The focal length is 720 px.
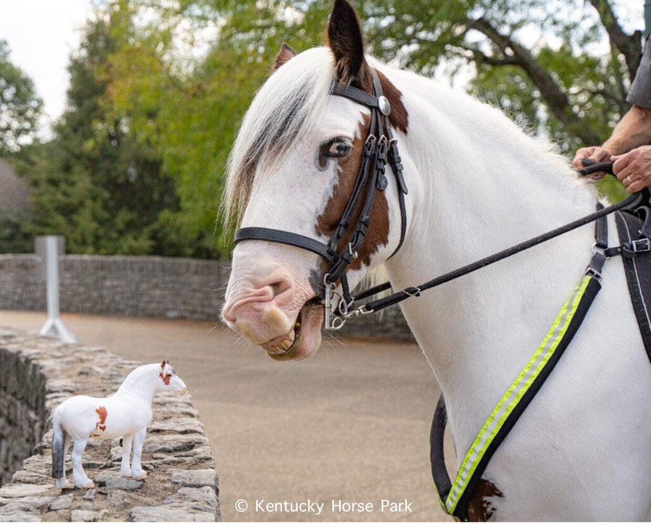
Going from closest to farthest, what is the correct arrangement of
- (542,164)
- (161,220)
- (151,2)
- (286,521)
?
(542,164) < (286,521) < (151,2) < (161,220)

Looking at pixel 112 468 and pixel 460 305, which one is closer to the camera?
pixel 460 305

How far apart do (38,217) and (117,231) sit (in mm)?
3480

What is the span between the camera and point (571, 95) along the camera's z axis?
1121 cm

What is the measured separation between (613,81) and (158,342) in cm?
917

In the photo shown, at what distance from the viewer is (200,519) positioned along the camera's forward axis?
7.36 ft

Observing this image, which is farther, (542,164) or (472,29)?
(472,29)

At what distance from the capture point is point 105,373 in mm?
4641

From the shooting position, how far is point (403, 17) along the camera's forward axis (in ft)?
32.6

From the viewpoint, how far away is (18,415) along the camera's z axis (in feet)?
20.5

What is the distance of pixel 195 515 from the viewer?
88.9 inches

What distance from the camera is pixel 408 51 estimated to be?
1039cm

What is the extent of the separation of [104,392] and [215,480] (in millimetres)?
1466

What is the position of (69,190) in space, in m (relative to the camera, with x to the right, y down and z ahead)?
(-9.68, -2.69, 27.02)

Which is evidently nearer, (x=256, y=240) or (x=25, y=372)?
(x=256, y=240)

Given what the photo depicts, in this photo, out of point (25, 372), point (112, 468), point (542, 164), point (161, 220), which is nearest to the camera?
point (542, 164)

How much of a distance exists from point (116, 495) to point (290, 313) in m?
1.11

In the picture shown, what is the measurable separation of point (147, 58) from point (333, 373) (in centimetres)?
720

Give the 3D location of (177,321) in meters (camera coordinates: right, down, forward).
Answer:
(-3.50, 1.41, 16.91)

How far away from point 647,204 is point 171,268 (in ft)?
51.4

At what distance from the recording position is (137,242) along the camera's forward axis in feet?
84.1

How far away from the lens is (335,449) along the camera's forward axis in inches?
255

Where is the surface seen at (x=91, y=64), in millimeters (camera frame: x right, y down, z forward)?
(-4864, -4102, 14852)
